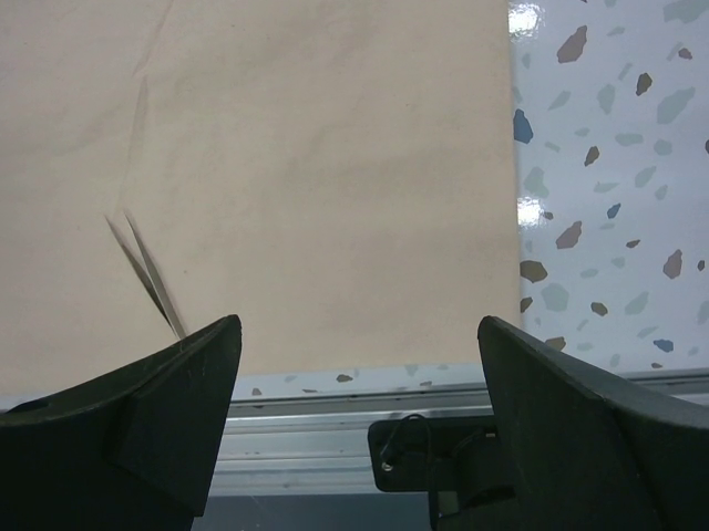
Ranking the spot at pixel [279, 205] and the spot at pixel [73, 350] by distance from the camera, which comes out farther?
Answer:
spot at pixel [73, 350]
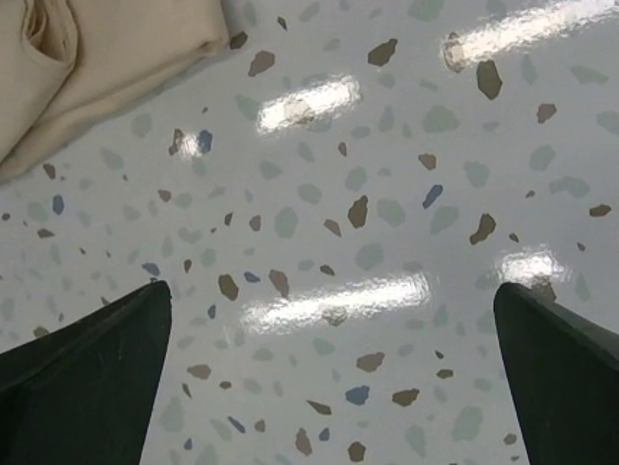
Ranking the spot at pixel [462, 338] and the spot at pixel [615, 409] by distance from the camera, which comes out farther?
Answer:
spot at pixel [462, 338]
